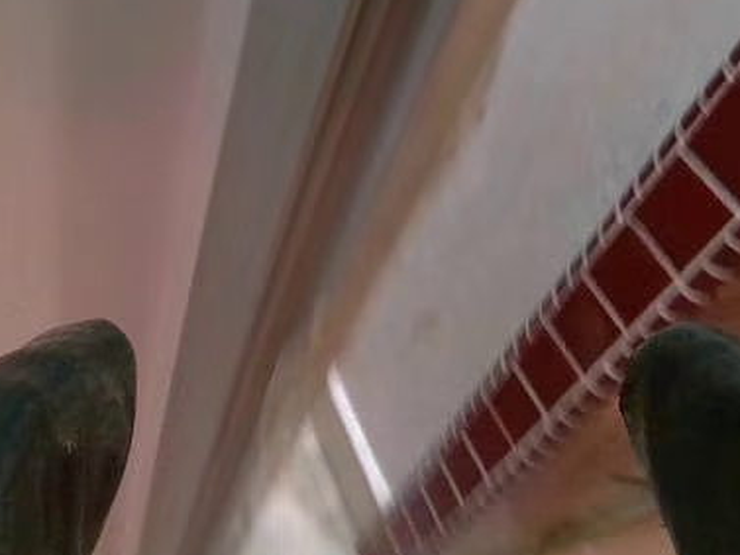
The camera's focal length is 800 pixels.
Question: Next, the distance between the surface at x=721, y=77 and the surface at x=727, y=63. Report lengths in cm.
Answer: Roughly 0.7 centimetres.

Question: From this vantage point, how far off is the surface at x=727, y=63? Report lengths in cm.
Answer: It's about 41.7 centimetres away.

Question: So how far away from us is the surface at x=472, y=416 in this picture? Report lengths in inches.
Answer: Roughly 25.4 inches from the viewpoint.

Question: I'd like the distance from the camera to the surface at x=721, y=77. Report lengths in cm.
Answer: Somewhere near 42.0 centimetres.

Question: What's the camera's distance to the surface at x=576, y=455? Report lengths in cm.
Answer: Its depth is about 59.1 centimetres.

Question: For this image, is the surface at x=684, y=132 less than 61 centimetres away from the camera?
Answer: Yes

